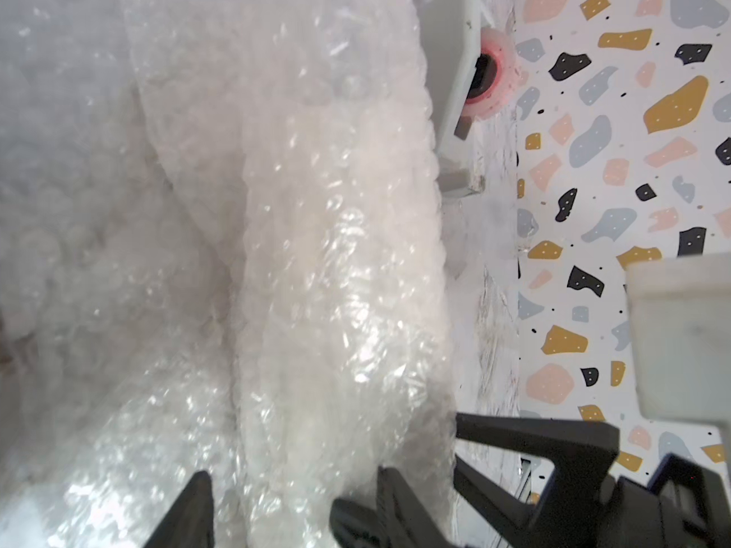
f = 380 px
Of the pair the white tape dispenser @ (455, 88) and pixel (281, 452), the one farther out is the white tape dispenser @ (455, 88).
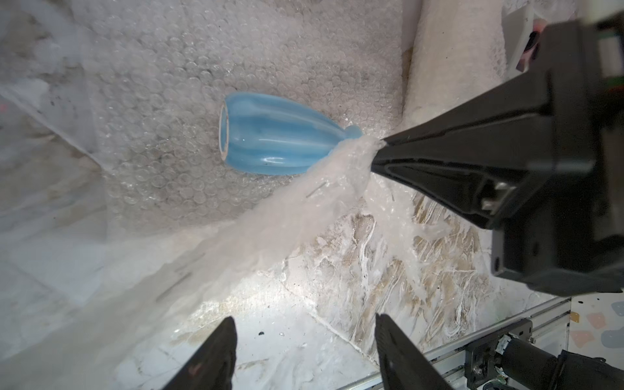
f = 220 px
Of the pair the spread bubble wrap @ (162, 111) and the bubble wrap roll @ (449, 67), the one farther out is the bubble wrap roll.
